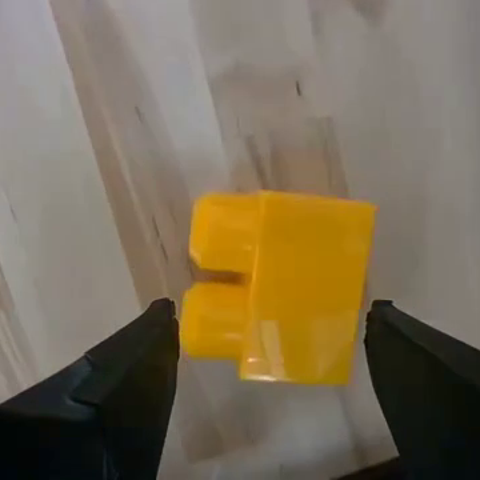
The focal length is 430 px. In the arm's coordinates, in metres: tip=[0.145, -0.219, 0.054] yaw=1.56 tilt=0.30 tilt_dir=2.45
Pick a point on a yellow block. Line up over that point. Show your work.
Yellow block: at (279, 286)
Going straight down, the gripper lands at: (250, 294)
Gap right in the image ≈ 0.010 m
Gap up in the image ≈ 0.003 m
Image right, in the arm's axes = (cos(yaw), sin(yaw)) = (cos(1.56), sin(1.56)) = (0.011, 1.000)
Image up, in the arm's axes = (-sin(yaw), cos(yaw)) = (-1.000, 0.011)
Move = gap right * image right + gap up * image up = 0.010 * (0.011, 1.000) + 0.003 * (-1.000, 0.011) = (-0.003, 0.010) m
New position = tip + move = (0.145, -0.219) + (-0.003, 0.010) = (0.142, -0.209) m
Distance to move = sqrt((-0.003)^2 + 0.010^2) = 0.010 m
Lined up to begin with (within 0.02 m)? 0.010 < 0.02, so yes
